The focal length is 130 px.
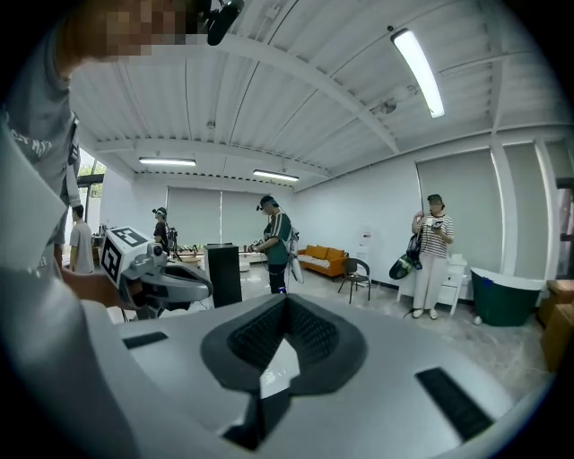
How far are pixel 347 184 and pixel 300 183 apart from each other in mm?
1954

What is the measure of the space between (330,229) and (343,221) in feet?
1.640

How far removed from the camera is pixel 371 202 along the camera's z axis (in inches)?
107.06

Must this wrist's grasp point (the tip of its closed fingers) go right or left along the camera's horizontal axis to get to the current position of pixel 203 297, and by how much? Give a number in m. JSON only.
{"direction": "left", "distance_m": 0.112}

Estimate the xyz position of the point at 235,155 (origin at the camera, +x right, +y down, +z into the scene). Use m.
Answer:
(-1.008, -1.403, 2.353)

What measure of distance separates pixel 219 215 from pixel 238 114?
129.76 inches

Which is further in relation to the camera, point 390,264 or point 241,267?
point 241,267

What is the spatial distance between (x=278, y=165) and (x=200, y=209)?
114.47 inches

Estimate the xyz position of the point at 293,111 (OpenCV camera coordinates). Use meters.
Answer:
(0.090, -1.615, 1.537)

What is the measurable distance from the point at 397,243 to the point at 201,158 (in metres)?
4.637

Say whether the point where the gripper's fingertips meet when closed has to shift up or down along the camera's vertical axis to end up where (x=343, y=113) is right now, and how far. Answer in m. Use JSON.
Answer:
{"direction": "up", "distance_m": 1.669}

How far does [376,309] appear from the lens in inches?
65.97

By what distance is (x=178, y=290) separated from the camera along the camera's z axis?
146 millimetres

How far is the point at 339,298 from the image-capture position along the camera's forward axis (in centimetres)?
216.9

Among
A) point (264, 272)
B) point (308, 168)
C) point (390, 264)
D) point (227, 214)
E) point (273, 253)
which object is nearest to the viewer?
point (273, 253)

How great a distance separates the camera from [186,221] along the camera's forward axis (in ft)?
12.037

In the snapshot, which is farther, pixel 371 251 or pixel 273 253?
pixel 371 251

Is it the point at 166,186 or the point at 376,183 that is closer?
the point at 376,183

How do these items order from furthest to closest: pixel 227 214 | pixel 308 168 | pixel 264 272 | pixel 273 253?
pixel 227 214
pixel 264 272
pixel 308 168
pixel 273 253

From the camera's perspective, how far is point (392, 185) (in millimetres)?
2311

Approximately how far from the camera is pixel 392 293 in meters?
2.044

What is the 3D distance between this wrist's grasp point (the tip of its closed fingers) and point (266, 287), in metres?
2.993

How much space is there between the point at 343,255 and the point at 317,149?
2.565 metres

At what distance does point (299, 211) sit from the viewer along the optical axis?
4968 millimetres

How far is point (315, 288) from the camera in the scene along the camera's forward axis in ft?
8.681

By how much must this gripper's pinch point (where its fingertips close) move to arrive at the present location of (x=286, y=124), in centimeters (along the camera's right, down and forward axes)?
(-0.4, -165.9, 168.9)

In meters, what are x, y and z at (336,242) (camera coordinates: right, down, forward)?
(1.347, 0.408, 3.534)
